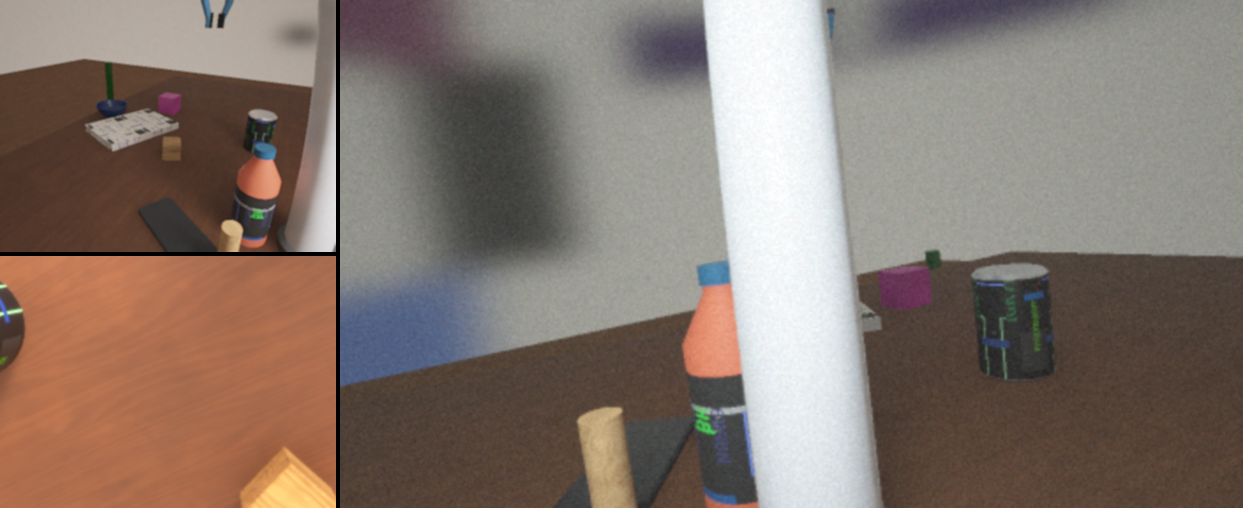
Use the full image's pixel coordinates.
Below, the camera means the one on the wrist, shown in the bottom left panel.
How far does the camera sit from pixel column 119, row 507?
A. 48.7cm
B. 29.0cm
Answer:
A.
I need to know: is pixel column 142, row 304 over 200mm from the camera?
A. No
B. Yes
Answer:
B.
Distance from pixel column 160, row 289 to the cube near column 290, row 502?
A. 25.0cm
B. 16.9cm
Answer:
B.
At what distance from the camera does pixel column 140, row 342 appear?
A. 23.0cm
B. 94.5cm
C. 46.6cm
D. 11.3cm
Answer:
C.
